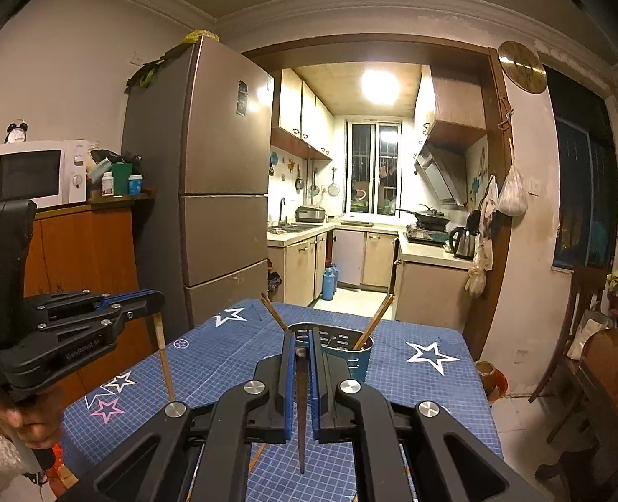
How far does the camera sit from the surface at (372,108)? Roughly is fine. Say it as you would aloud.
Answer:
two hundred ninety centimetres
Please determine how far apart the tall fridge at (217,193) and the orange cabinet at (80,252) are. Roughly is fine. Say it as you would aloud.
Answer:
sixty centimetres
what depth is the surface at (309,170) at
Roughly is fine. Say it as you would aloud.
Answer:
three hundred fifty-three centimetres
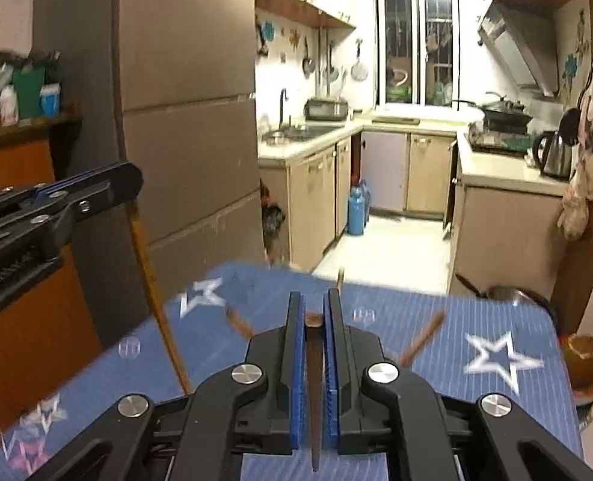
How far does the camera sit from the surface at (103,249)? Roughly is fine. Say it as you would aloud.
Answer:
one hundred centimetres
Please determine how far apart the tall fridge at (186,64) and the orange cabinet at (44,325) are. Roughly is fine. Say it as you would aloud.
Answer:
eighty-six centimetres
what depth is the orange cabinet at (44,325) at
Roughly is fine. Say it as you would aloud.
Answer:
eighty-nine centimetres
